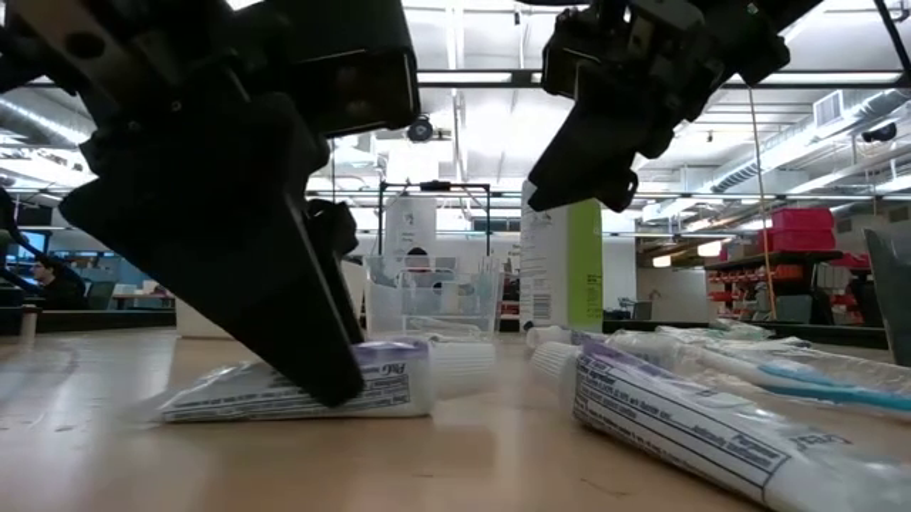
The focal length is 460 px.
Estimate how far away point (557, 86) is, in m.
0.362
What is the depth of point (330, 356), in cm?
12.7
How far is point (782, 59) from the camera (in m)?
0.329
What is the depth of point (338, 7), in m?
0.156
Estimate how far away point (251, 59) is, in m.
0.144
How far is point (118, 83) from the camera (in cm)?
10.2
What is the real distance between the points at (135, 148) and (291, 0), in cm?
7.8
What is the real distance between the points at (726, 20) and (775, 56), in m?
0.051
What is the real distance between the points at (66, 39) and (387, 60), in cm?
9.2
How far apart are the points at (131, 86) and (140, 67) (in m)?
0.006
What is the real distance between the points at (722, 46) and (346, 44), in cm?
27.4
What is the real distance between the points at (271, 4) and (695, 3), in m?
0.202
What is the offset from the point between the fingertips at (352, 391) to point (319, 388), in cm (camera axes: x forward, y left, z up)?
-1.8, 0.5, 0.6
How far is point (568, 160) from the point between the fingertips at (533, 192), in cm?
3.3
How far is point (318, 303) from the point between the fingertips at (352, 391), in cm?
3.4
